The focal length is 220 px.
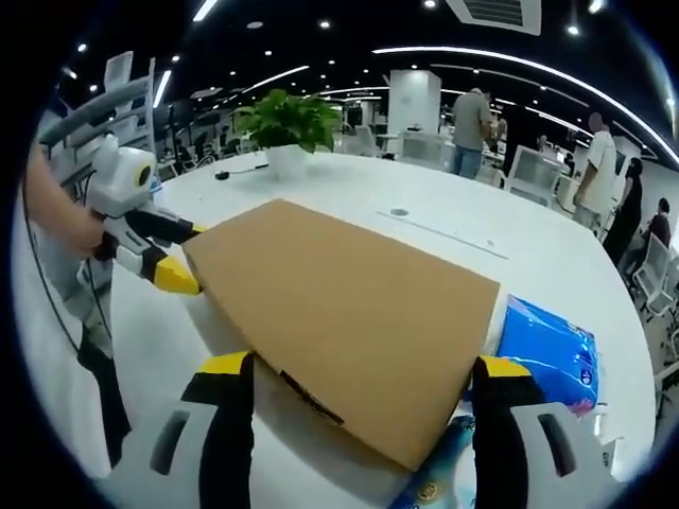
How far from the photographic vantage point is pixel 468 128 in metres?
1.98

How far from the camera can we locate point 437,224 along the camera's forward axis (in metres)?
0.45

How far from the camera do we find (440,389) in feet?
0.28

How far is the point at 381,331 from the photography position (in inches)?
4.56

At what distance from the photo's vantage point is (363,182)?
68.3 cm

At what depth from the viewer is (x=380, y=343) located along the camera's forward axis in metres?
0.11

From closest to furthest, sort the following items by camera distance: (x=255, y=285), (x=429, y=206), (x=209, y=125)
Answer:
(x=255, y=285)
(x=429, y=206)
(x=209, y=125)

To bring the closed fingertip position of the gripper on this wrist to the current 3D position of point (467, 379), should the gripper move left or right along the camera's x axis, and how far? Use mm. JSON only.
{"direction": "right", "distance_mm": 44}

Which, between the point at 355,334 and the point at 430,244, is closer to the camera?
the point at 355,334

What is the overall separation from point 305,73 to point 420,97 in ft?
10.63

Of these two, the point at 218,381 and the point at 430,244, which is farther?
the point at 430,244

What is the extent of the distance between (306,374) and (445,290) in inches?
3.98

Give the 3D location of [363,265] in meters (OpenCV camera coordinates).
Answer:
(0.006, 0.005, 0.164)

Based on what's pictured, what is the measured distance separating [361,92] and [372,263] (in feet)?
21.92

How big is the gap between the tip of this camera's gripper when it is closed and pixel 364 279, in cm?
4.8

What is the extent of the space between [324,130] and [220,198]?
0.40 metres

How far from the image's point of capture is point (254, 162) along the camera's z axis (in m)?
1.11

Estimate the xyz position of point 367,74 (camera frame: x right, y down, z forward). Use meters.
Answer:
(0.318, -5.009, 4.557)

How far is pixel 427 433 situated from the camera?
68mm

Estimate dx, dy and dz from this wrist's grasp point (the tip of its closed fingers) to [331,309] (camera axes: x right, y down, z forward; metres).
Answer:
(-0.026, -0.026, 0.002)

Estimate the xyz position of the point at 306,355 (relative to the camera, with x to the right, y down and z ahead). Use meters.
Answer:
(-0.025, 0.049, 0.103)

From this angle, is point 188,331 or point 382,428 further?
point 188,331

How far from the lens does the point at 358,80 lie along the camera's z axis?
477.2 cm

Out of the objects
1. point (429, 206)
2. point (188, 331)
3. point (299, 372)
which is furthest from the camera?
point (429, 206)

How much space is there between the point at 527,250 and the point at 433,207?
258 mm

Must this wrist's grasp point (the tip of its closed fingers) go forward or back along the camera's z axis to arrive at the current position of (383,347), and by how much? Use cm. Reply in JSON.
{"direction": "back", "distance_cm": 2.0}

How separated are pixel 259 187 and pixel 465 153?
2430 millimetres
